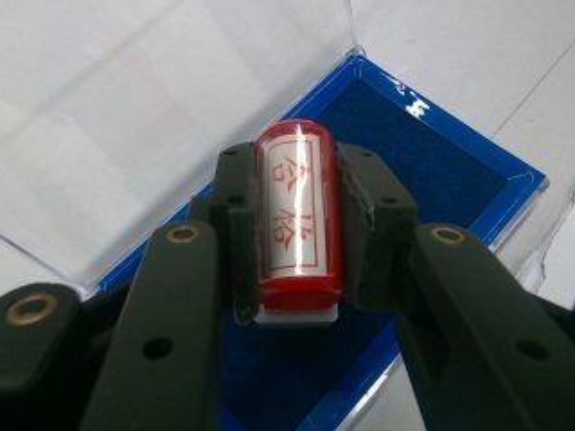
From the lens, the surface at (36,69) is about 183 mm away.
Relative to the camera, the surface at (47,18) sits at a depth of 196 mm.
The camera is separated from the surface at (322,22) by 186 mm.
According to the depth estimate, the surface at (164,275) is 67 mm from the camera.
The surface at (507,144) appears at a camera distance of 158 mm.
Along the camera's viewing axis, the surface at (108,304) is 73 mm out.
